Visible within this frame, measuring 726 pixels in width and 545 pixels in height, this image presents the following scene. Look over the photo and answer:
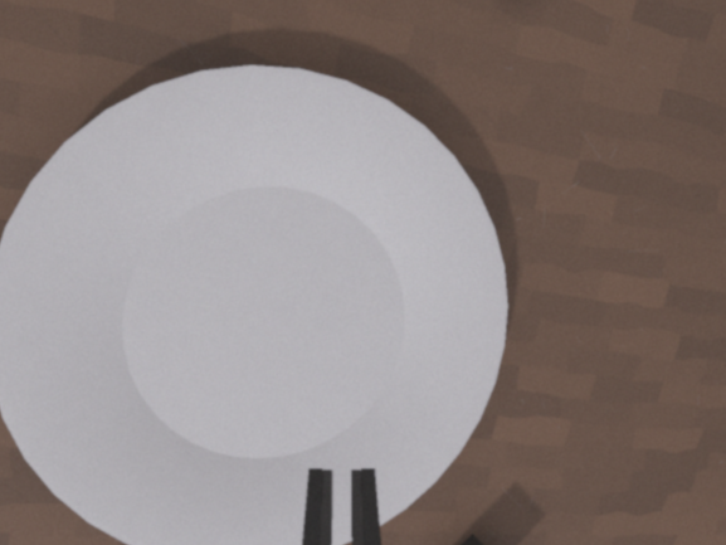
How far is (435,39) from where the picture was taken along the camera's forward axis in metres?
0.249

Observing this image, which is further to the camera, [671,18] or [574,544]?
[574,544]

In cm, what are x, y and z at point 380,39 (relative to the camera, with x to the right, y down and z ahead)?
(0.7, -9.8, 24.3)

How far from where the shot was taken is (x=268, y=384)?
0.253 meters

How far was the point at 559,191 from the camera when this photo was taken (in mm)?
278

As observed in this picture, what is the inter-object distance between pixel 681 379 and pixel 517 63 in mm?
195

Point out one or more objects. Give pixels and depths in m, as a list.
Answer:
- plate [244,312]: 0.244 m

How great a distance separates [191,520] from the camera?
24.5 centimetres

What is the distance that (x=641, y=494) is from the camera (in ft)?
1.073

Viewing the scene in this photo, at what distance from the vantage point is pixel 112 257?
0.222 metres

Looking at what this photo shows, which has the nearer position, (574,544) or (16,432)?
(16,432)

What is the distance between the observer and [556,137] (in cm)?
27.3

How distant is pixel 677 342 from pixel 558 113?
0.144m

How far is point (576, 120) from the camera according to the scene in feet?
0.898

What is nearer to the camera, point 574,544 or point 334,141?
point 334,141

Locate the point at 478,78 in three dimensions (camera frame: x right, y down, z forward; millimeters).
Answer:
(51, -86, 257)

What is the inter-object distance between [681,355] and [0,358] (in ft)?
1.071

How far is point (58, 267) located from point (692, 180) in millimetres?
299
